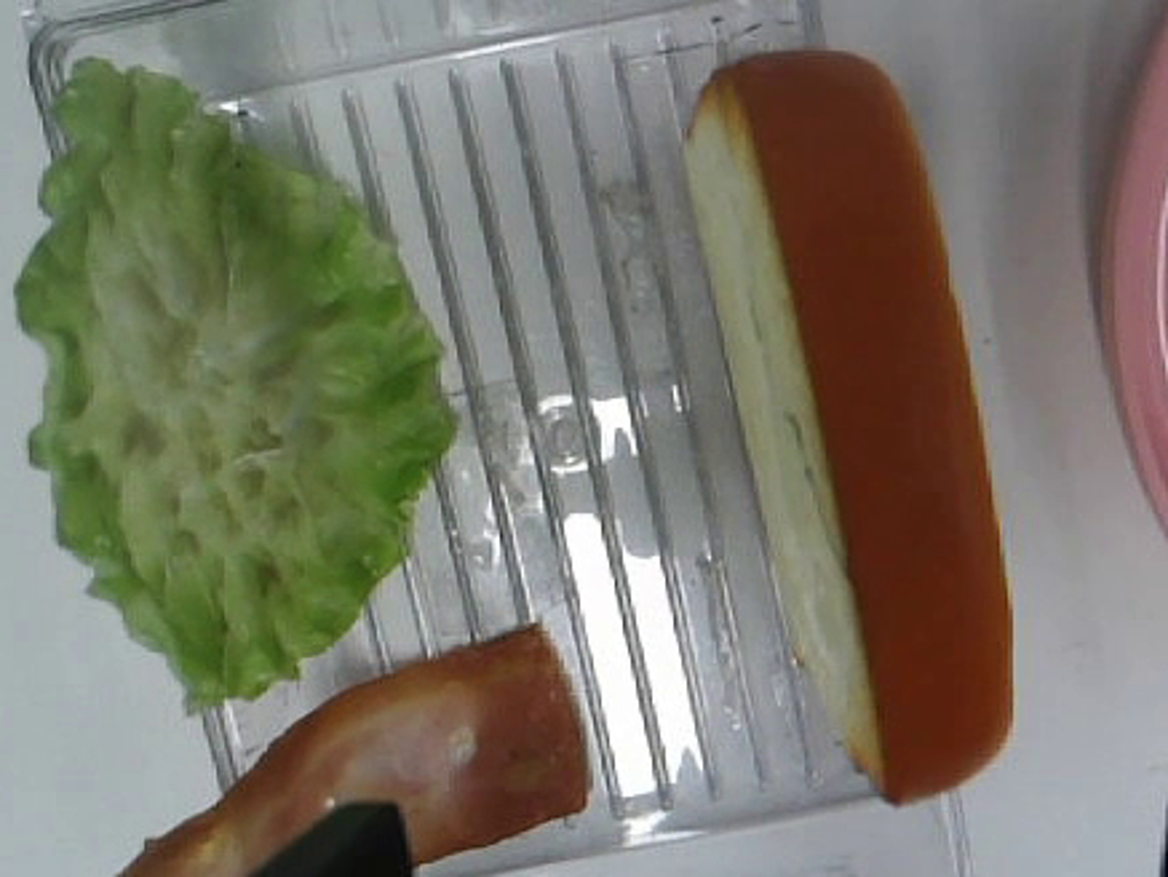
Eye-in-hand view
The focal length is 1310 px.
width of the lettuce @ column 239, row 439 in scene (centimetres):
9.8
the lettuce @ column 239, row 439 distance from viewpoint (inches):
10.0
